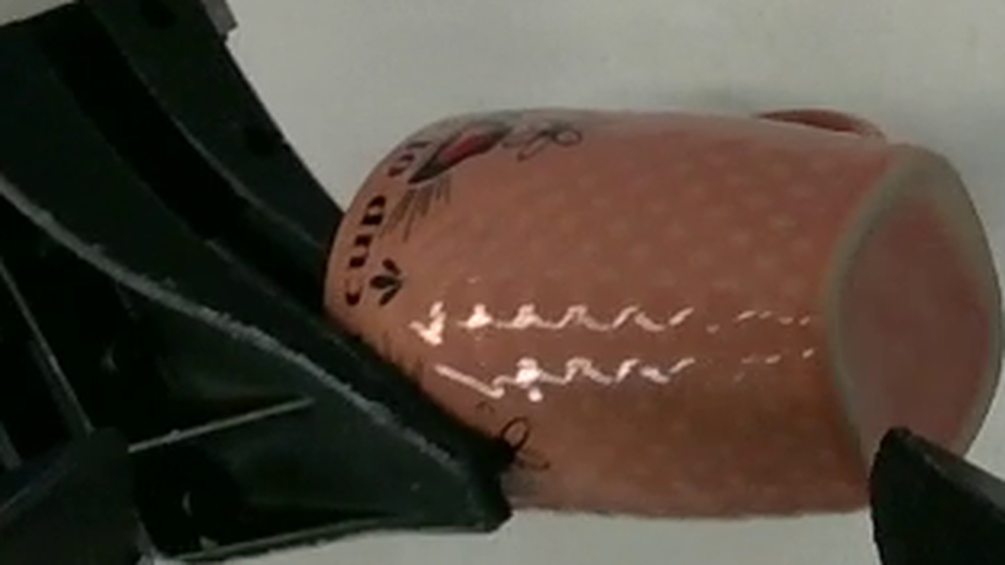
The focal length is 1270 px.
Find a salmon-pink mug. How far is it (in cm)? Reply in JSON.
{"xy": [691, 312], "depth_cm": 16.2}
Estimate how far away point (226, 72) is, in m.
0.237
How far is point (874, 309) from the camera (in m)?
0.160
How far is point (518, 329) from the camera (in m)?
0.177
